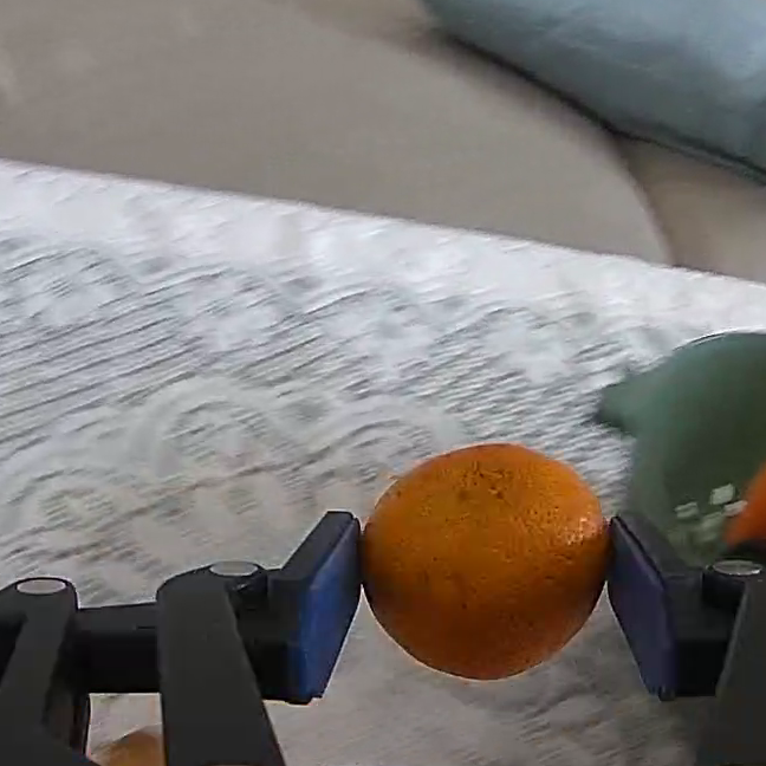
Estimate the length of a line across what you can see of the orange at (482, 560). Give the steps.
Actual size ≈ 4.0 cm
Endpoints: (430, 666), (537, 452)
Size in the image = √((537 − 430)² + (666 − 452)²) = 239 px
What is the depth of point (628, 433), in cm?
27.6
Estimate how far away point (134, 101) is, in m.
0.54
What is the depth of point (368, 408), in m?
0.37
